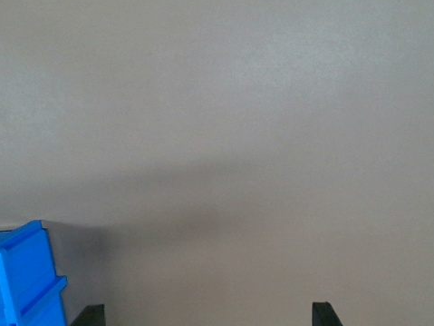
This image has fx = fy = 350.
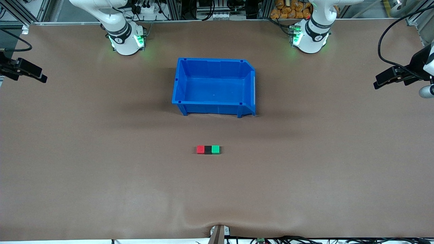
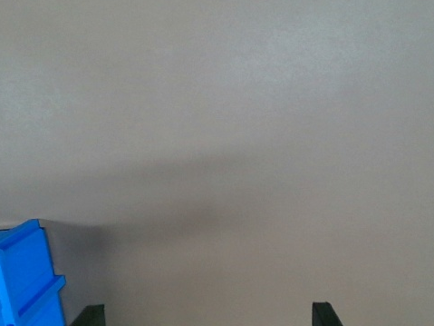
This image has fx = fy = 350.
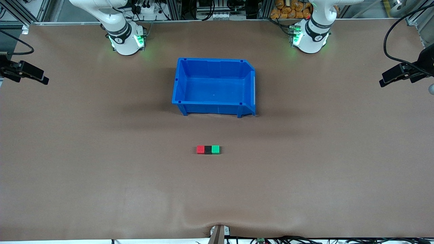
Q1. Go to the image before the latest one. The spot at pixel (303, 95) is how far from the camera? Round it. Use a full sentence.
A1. The camera sees the spot at pixel (303, 95) at a depth of 57 cm.

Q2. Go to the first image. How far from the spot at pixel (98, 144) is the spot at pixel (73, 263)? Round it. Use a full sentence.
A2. The 3D distance between the spot at pixel (73, 263) and the spot at pixel (98, 144) comes to 24 cm.

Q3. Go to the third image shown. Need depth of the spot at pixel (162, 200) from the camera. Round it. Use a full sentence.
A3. The distance between the lens and the spot at pixel (162, 200) is 62 cm.

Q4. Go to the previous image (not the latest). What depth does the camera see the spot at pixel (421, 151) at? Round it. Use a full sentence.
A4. Relative to the camera, the spot at pixel (421, 151) sits at a depth of 57 cm.

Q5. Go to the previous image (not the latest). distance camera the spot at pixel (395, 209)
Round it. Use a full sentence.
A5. The camera sees the spot at pixel (395, 209) at a depth of 59 cm.

